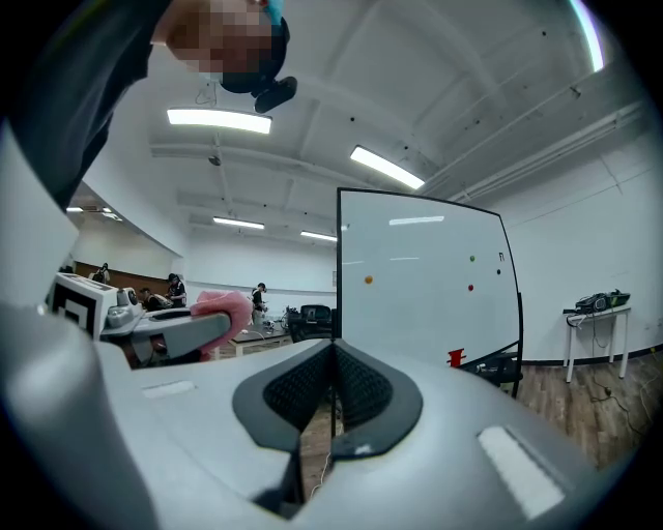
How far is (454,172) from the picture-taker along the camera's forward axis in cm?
211.2

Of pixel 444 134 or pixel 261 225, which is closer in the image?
pixel 444 134

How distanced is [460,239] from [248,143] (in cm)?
318.9

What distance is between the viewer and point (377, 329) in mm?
591

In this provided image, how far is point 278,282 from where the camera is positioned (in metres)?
4.59

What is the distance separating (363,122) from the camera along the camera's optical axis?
186.7cm

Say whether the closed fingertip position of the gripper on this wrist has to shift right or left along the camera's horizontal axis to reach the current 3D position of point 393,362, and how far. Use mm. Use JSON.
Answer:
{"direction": "right", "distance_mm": 39}

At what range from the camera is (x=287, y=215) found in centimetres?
411.1

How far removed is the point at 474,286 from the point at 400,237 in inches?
19.74

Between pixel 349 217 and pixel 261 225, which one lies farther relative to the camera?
pixel 261 225

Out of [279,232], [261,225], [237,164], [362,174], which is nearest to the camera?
[237,164]

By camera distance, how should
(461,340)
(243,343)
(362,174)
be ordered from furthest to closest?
(362,174)
(243,343)
(461,340)

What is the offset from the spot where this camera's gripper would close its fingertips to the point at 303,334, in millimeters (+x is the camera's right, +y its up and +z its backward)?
(-289, -639, -1270)

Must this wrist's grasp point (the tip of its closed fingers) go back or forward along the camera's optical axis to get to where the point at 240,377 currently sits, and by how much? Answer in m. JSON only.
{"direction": "back", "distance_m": 0.051}

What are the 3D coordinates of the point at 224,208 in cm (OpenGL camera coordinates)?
(-298.2, 143.2, -360.6)

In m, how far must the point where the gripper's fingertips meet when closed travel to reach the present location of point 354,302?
0.53

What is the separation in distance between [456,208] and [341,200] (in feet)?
2.27

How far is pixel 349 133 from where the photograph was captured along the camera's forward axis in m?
2.06

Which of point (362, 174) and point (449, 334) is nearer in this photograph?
point (449, 334)

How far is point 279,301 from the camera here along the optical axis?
4.49m

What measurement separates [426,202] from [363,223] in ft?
1.32

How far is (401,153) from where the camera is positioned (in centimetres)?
233.2

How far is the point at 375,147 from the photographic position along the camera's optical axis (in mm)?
2282

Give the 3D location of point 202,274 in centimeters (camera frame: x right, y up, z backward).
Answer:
(-398.9, -40.6, -390.1)

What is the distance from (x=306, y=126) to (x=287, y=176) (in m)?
0.96

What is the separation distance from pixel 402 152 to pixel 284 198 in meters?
2.72

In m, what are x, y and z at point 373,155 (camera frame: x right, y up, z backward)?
(0.465, 1.268, -1.639)
